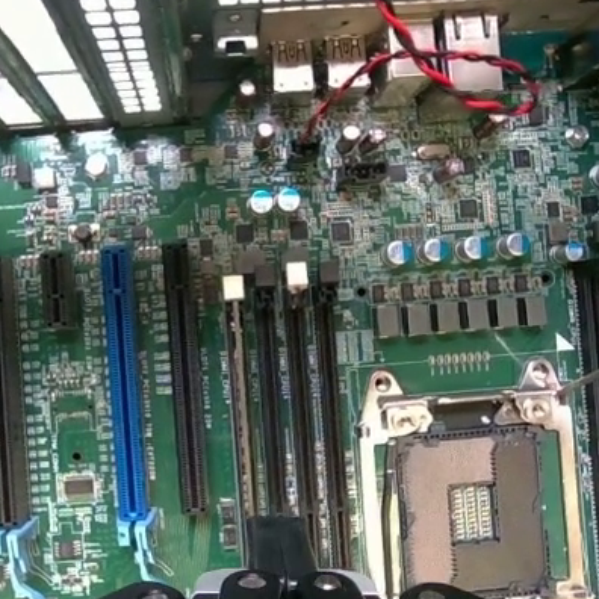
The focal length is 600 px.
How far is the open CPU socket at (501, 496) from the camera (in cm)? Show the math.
Physical size ~ 7.8 cm
Endpoints: (361, 507), (578, 491)
Size in pixels = sqrt((578 - 361)**2 + (507 - 491)**2) = 218 px
Distance = focal length * physical size / size in pixels = 600 * 7.8 / 218 = 21.5 cm
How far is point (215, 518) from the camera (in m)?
0.205
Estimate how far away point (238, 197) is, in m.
0.209
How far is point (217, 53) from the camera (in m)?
0.185
